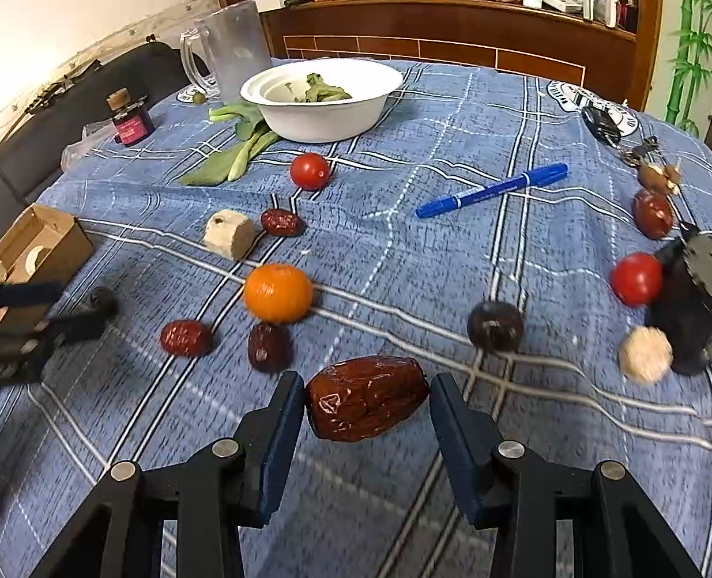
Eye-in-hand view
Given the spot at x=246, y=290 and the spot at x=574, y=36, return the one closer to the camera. spot at x=246, y=290
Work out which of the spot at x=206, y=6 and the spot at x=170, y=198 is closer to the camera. spot at x=170, y=198
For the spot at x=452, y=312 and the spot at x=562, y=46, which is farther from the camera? spot at x=562, y=46
